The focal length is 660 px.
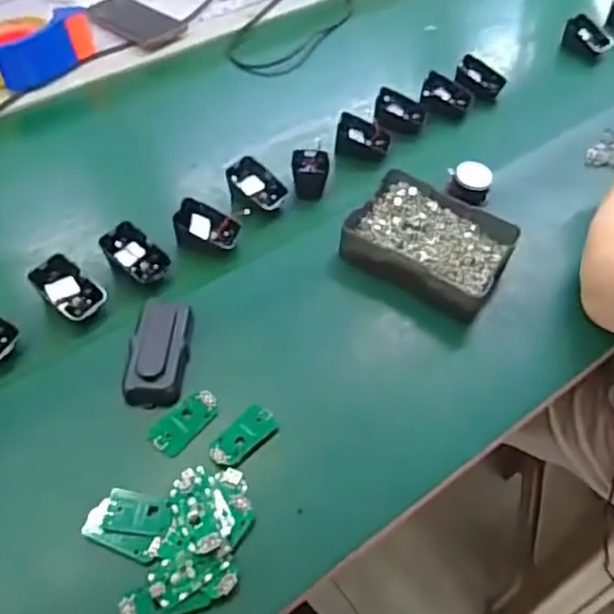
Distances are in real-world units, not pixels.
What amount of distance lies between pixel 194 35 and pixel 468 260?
563 mm

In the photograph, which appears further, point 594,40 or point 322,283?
point 594,40

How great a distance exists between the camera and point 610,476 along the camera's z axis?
30.22 inches

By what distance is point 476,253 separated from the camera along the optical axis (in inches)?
26.78

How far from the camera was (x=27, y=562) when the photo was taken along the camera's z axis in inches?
22.45

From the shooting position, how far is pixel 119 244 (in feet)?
2.107

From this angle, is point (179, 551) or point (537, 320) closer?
point (179, 551)

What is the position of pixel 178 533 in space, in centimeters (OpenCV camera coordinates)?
(-9.9, 17.4, 50.5)

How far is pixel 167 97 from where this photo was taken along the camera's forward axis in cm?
96.2

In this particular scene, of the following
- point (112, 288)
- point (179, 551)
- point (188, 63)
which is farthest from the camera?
point (188, 63)

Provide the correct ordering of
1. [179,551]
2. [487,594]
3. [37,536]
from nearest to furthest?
1. [179,551]
2. [37,536]
3. [487,594]

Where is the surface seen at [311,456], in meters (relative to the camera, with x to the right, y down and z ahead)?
(0.005, 0.162, 0.712)

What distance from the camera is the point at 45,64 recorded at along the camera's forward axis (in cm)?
87.3

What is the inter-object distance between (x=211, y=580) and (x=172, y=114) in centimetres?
69.7

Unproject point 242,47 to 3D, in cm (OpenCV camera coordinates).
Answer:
(-9.6, -38.6, 97.6)

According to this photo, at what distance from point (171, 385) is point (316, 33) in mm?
671

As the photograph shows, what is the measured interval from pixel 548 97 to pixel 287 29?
0.397 meters

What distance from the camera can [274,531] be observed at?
0.701 m

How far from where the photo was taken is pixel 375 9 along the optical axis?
1.087 m

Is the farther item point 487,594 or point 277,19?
point 487,594

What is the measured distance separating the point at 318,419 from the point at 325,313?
4.56 inches

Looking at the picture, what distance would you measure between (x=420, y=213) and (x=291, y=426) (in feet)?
0.891

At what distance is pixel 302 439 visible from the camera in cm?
71.4
